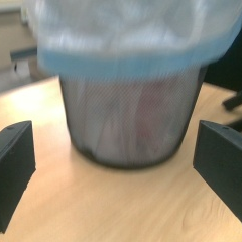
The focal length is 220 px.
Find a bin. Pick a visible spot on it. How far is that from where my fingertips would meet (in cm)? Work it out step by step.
Where the fingertips would meet: pixel (110, 135), depth: about 11.4 cm
Bin: pixel (130, 121), depth: about 25.9 cm
Ahead = object depth - fingertip depth = 25.9 - 11.4 = 14.5 cm
Right of the fingertips: about 3.6 cm
Down from the fingertips: about -0.7 cm
Distance = sqrt(ahead^2 + right^2 + down^2) = sqrt(14.5^2 + 3.6^2 + (-0.7)^2) = 15.0 cm
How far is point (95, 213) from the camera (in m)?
0.257
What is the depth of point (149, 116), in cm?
25.6
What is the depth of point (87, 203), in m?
0.269
